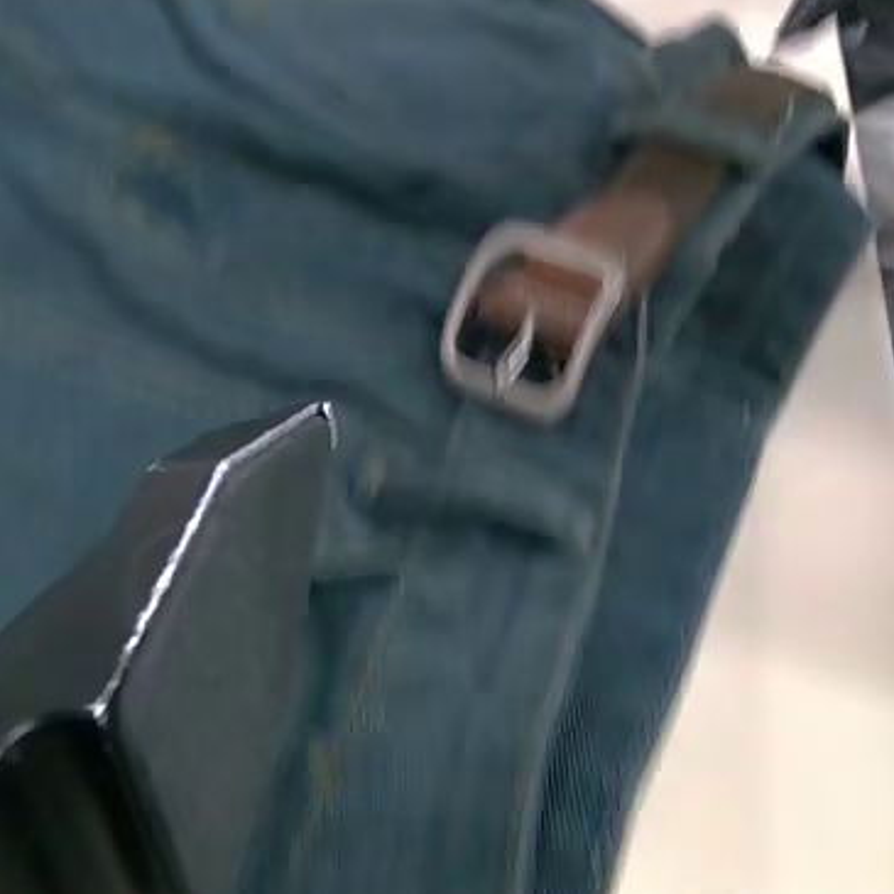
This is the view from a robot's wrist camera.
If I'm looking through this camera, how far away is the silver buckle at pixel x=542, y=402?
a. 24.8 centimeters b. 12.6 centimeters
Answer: a.
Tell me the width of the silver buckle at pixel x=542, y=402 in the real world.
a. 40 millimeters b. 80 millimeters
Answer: a.
